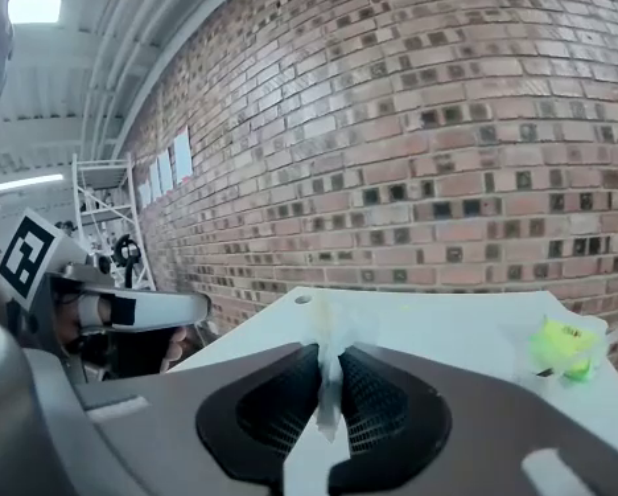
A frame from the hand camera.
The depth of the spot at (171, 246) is 1.387 m.
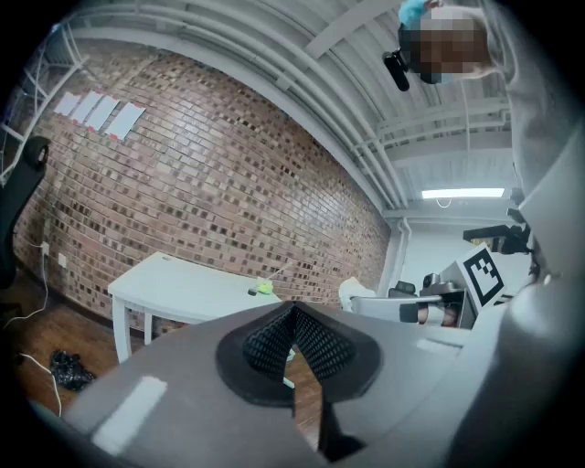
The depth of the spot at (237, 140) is 0.957 m.
